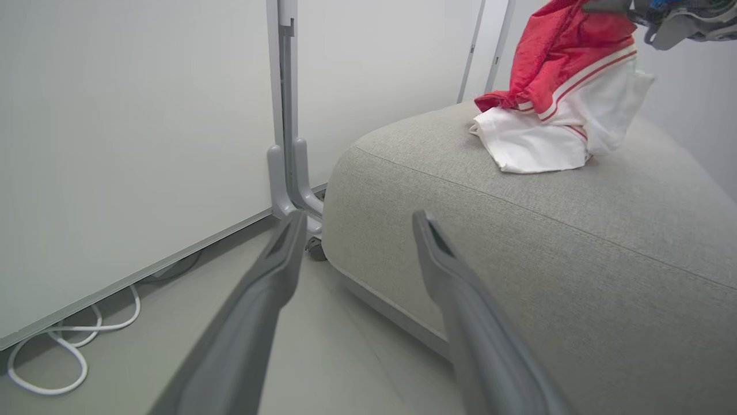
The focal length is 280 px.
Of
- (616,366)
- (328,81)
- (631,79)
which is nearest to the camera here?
(616,366)

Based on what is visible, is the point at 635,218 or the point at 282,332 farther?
the point at 282,332

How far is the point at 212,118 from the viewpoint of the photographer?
51.2 centimetres

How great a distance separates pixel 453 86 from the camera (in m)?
1.342

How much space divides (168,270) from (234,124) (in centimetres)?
35.5

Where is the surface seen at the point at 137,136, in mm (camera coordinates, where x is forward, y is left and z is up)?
(424, 361, 97)

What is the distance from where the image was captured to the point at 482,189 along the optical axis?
325 mm

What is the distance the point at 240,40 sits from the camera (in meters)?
0.500

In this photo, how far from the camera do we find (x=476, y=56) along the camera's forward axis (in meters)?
1.314

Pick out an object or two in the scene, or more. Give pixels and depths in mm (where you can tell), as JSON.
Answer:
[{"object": "pale wall panel", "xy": [115, 143], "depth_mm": 403}, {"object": "white cable", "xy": [85, 369]}, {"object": "clothing", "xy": [564, 74], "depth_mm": 347}, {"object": "grey post", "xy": [285, 143], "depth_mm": 687}]

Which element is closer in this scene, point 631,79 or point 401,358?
point 631,79

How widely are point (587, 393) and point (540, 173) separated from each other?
0.243m

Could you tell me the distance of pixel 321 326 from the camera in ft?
1.723

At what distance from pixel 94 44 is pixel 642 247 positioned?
2.200 ft

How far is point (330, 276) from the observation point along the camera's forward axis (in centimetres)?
63.4

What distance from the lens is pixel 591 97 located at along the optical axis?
1.089 feet

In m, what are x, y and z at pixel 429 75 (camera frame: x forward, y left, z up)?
(1.103, -0.238, 0.491)
